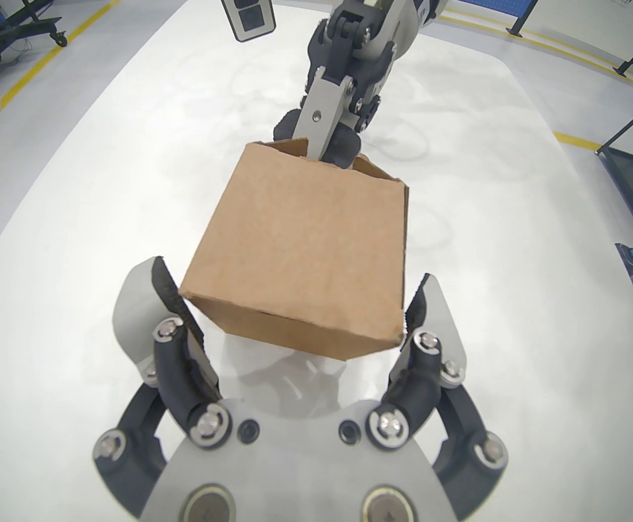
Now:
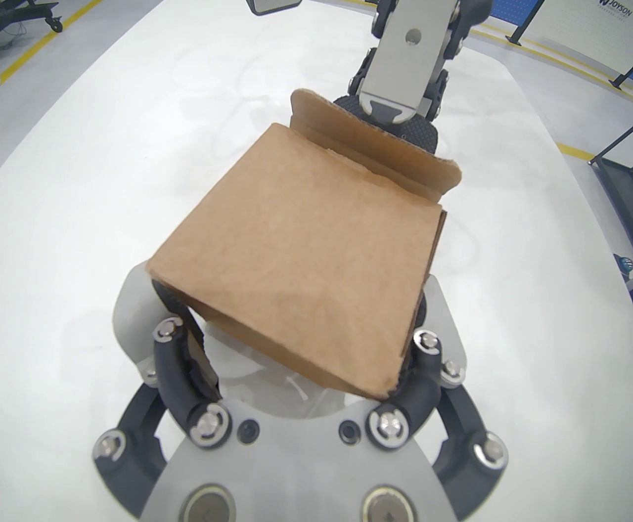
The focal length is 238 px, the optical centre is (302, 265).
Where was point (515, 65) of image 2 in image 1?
[516, 57]
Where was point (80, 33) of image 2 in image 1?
[85, 47]
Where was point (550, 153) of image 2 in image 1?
[548, 145]
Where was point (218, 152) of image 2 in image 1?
[225, 161]
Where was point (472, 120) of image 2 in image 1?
[468, 117]
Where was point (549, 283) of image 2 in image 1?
[547, 273]
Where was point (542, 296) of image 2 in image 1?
[540, 286]
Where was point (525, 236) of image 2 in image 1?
[523, 227]
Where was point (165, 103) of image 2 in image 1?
[174, 117]
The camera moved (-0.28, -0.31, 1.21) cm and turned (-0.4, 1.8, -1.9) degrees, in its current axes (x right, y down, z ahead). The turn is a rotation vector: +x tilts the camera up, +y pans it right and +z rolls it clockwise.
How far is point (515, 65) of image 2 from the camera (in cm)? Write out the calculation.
In image 1: (516, 57)
Lens distortion: too large to triangulate
Depth ≈ 182.0 cm
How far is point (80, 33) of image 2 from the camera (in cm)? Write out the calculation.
In image 1: (85, 47)
Lens distortion: too large to triangulate
Depth ≈ 134.2 cm
